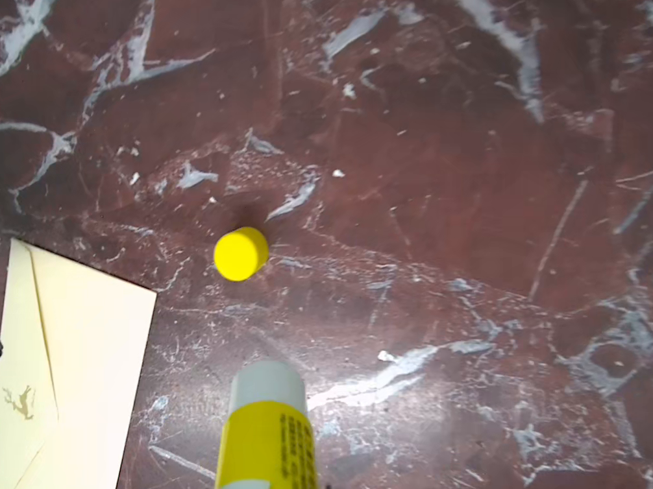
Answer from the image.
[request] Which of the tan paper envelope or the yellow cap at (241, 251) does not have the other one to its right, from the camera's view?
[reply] the yellow cap
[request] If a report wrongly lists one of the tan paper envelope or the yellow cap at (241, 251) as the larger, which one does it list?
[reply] the yellow cap
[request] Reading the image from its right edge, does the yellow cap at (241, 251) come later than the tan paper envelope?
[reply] no
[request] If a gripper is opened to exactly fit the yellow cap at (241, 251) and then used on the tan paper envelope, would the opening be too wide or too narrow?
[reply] too narrow
